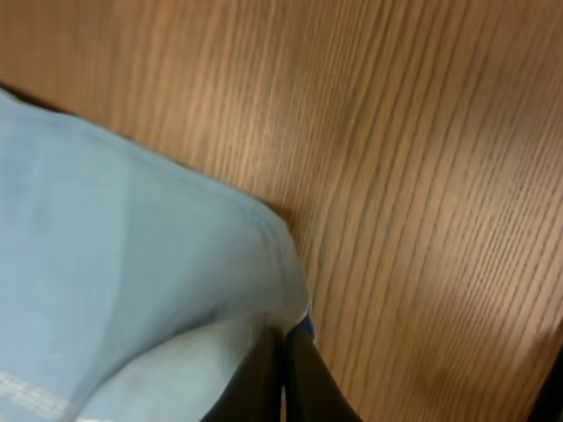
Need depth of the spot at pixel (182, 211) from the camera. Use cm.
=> About 28.2 cm.
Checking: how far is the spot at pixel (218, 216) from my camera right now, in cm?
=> About 28.1 cm.
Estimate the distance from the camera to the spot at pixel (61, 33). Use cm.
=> About 25.5 cm.
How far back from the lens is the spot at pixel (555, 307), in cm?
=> About 27.9 cm.
